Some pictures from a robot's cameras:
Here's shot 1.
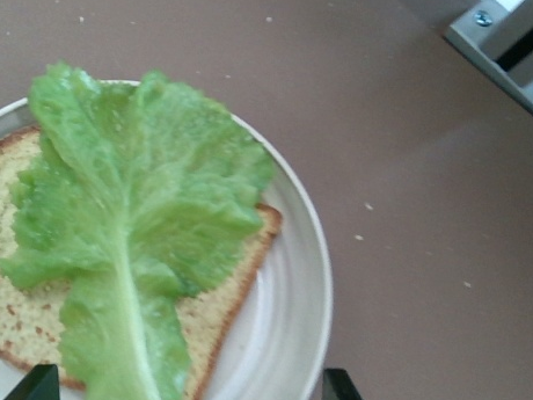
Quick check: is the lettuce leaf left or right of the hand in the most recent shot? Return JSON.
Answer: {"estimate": "left"}
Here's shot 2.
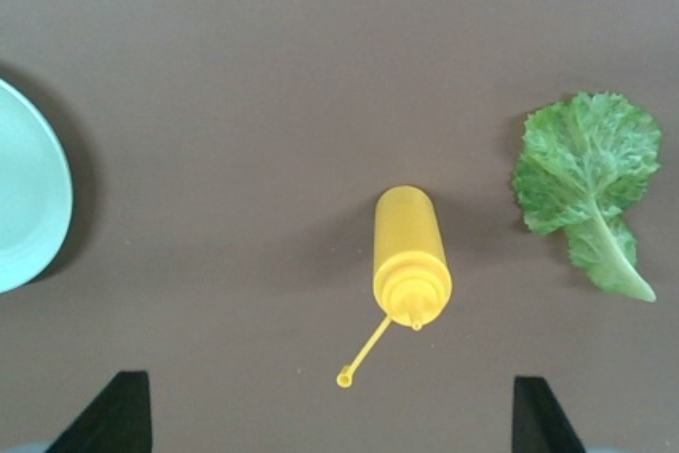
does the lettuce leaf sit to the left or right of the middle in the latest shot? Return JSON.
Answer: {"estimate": "right"}
